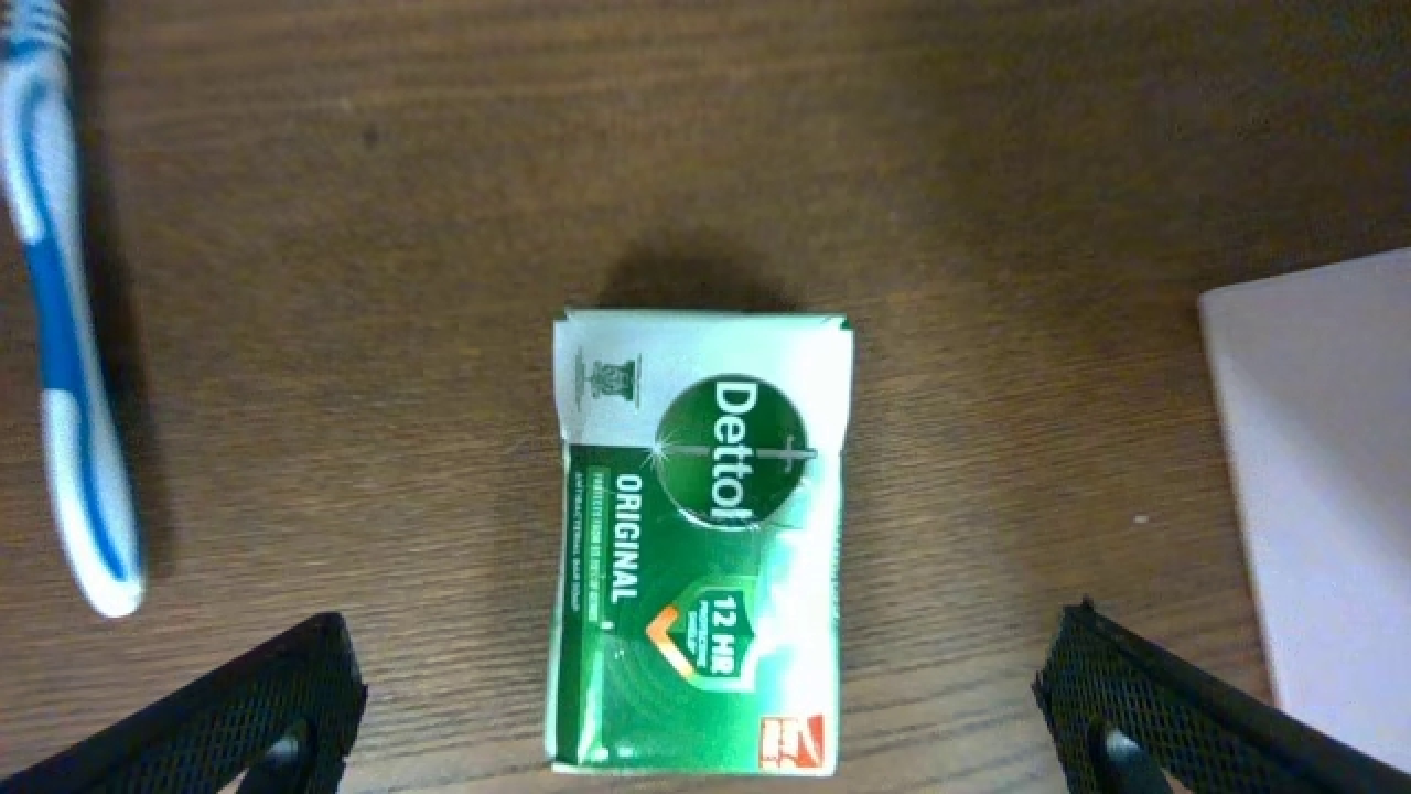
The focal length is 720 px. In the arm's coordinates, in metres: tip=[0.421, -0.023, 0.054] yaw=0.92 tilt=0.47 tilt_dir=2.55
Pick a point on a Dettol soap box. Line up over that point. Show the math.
Dettol soap box: pixel (702, 395)
Spot straight below the gripper: (706, 588)
Gap right in the picture ≈ -0.001 m
Gap up in the picture ≈ 0.034 m
Picture right, in the arm's axes = (cos(yaw), sin(yaw)) = (cos(0.92), sin(0.92)) = (0.606, 0.796)
Picture up, in the arm's axes = (-sin(yaw), cos(yaw)) = (-0.796, 0.606)
Move = gap right × picture right + gap up × picture up = -0.001 × (0.606, 0.796) + 0.034 × (-0.796, 0.606) = (-0.028, 0.020) m
Goal = tip + move = (0.421, -0.023) + (-0.028, 0.020) = (0.393, -0.003) m
Length of the move = √((-0.028)² + 0.020²) = 0.034 m
Lined up before moving (within 0.02 m)? 0.034 ≥ 0.02, so no
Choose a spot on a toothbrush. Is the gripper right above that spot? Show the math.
Toothbrush: pixel (91, 497)
Spot straight below the gripper: (706, 588)
Gap right in the picture ≈ -0.128 m
Gap up in the picture ≈ 0.012 m
Picture right, in the arm's axes = (cos(yaw), sin(yaw)) = (cos(0.92), sin(0.92)) = (0.606, 0.796)
Picture up, in the arm's axes = (-sin(yaw), cos(yaw)) = (-0.796, 0.606)
Move = gap right × picture right + gap up × picture up = -0.128 × (0.606, 0.796) + 0.012 × (-0.796, 0.606) = (-0.087, -0.095) m
Goal = tip + move = (0.421, -0.023) + (-0.087, -0.095) = (0.334, -0.118) m
Length of the move = √((-0.087)² + (-0.095)²) = 0.129 m
Lined up (within 0.02 m)? 0.129 ≥ 0.02, so no
